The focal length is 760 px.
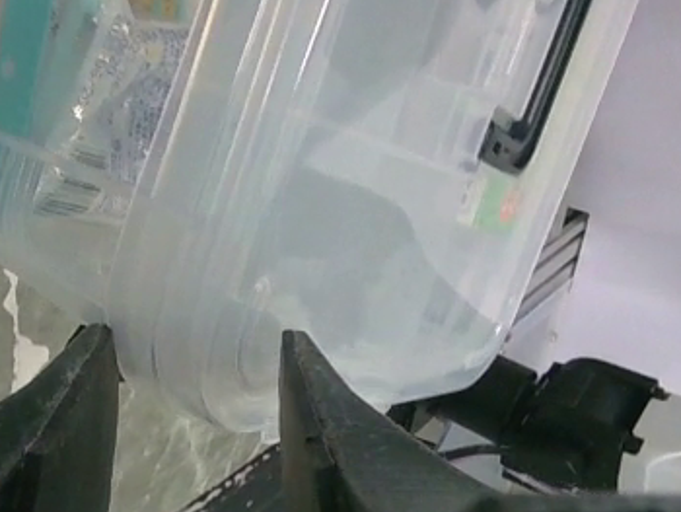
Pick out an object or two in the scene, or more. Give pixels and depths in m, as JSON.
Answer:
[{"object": "box", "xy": [353, 129], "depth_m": 0.156}]

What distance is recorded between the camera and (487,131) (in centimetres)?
20.7

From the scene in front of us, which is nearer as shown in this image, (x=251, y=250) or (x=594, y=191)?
(x=251, y=250)

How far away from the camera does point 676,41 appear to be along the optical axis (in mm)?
727

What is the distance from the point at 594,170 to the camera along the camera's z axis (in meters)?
0.804

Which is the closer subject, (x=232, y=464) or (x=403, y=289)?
(x=403, y=289)

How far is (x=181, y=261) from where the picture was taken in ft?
0.421

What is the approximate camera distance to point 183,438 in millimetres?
365

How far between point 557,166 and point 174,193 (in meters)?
0.154

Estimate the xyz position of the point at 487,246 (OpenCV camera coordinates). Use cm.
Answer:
(4.2, -0.3, 23.0)

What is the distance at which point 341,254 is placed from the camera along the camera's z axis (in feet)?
0.545

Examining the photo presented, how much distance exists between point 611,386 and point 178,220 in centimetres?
47.7

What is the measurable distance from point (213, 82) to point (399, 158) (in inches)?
2.54

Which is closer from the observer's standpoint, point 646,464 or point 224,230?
point 224,230

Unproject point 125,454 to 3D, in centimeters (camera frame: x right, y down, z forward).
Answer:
(-9.7, 8.9, 33.3)

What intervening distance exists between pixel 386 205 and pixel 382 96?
0.090 ft

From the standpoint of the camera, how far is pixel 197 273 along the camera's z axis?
5.06 inches

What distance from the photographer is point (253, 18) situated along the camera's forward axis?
0.120 m
